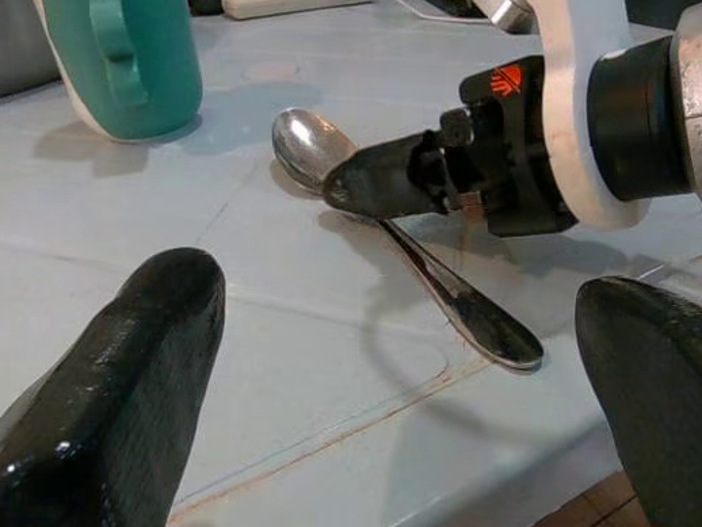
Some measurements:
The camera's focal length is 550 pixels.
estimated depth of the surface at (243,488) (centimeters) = 14.1
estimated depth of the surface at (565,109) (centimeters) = 15.0
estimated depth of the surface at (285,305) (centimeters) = 19.9
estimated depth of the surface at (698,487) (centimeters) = 6.7
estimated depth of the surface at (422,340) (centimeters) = 18.1
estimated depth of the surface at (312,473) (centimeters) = 14.4
